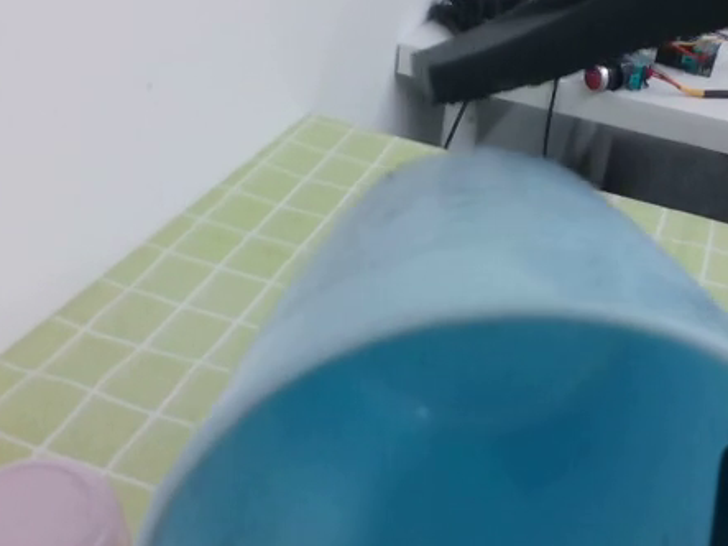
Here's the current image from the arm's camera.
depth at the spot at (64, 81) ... 65.7 cm.
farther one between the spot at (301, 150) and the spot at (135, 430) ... The spot at (301, 150).
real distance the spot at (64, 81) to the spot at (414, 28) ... 55.0 cm.
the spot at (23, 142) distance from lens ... 64.2 cm.
